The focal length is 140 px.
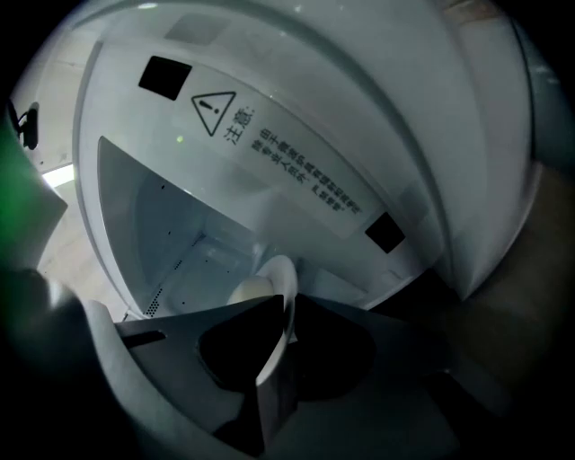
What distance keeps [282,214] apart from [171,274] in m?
0.33

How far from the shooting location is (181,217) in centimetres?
22.9

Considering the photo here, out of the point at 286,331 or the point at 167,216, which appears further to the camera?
the point at 167,216

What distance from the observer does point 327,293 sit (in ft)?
0.37

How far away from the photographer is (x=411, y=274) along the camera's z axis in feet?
0.23

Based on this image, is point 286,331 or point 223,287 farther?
point 223,287

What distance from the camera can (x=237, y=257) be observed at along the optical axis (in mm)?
387

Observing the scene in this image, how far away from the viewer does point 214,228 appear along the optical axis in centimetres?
36.2

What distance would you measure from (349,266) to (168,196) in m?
0.25

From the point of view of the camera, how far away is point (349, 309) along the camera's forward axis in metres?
0.07

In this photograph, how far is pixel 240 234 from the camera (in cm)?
38.3

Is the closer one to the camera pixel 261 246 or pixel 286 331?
pixel 286 331

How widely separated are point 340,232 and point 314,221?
0.037 ft

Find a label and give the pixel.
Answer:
(278, 165)

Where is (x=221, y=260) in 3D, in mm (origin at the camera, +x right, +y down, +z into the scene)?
(-195, 90, 355)

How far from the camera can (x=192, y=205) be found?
247mm

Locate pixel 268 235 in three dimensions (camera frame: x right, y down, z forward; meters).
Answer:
(-0.008, 0.003, 0.051)

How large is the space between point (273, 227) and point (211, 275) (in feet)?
1.13
